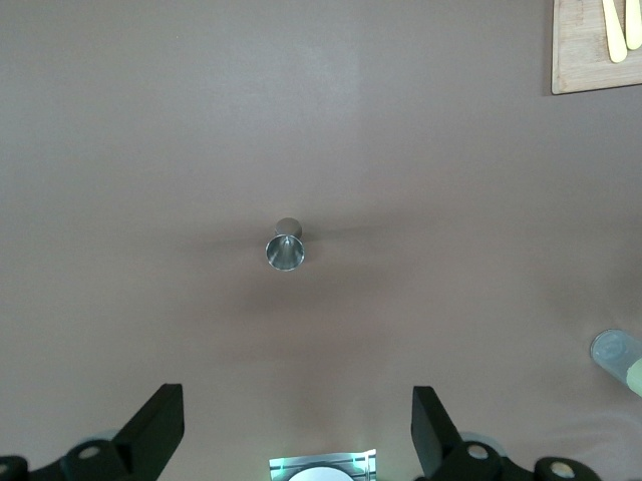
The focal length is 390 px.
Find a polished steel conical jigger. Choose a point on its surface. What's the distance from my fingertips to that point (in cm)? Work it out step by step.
Where the fingertips would meet: at (300, 391), depth ≈ 16.4 cm
Polished steel conical jigger: at (284, 251), depth ≈ 50.7 cm
Forward = object depth − fingertip depth = 50.7 − 16.4 = 34.3 cm
Right of the fingertips ≈ -4.2 cm
Down from the fingertips ≈ -5.5 cm
Distance = √(forward² + right² + down²) = √(34.3² + (-4.2)² + (-5.5)²) = 35.0 cm
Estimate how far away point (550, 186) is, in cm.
59.8
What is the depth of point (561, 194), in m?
0.603
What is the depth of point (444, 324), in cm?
65.3
